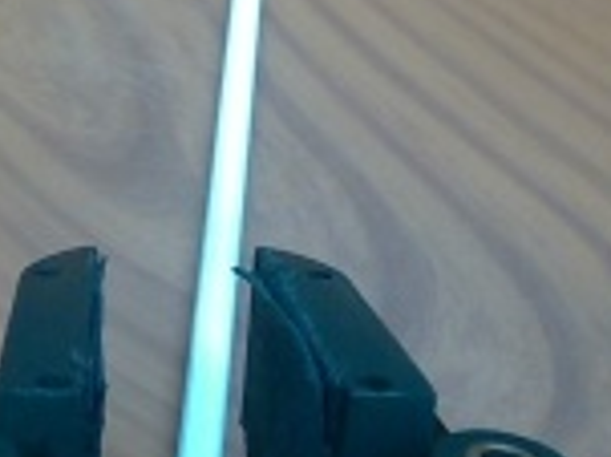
1. How far is the point at x=451, y=171 from where the picture was taken? A rough figure will do.
171 millimeters
2. Relative to the camera, is the point at x=459, y=277 farther off than the point at x=414, y=394?
yep
3. how far away is the point at x=34, y=147 from the camera in this shot
A rough figure will do.
157 millimeters
4. How far is the point at x=107, y=147 from where the picture was taken? A rough figure will do.
160 millimeters
5. is the point at x=196, y=46 further away than 410 millimeters from cam
nope
